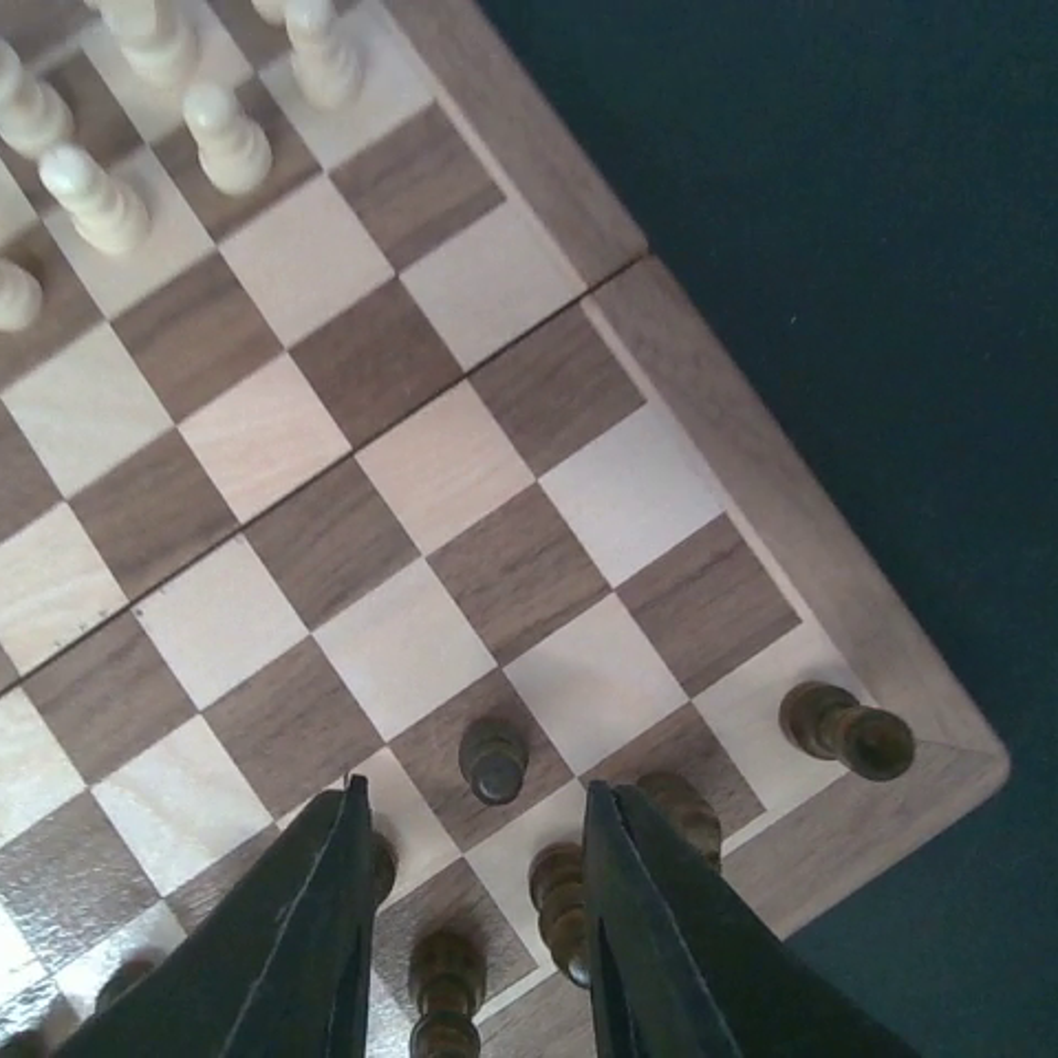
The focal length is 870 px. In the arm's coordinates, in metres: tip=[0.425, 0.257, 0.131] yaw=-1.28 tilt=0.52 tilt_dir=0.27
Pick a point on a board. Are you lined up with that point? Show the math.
Board: pixel (353, 472)
Going straight down, the gripper lands at: (470, 711)
Offset right in the picture ≈ -0.026 m
Offset up in the picture ≈ 0.053 m
Picture right, in the arm's axes = (cos(yaw), sin(yaw)) = (cos(-1.28), sin(-1.28)) = (0.287, -0.958)
Picture up, in the arm's axes = (-sin(yaw), cos(yaw)) = (0.958, 0.287)
Move = offset right * picture right + offset up * picture up = -0.026 * (0.287, -0.958) + 0.053 * (0.958, 0.287) = (0.043, 0.040) m
New position = tip + move = (0.425, 0.257) + (0.043, 0.040) = (0.468, 0.297) m
Distance to move = sqrt(0.043^2 + 0.040^2) = 0.059 m
Lined up (within 0.02 m)? 0.059 >= 0.02, so no
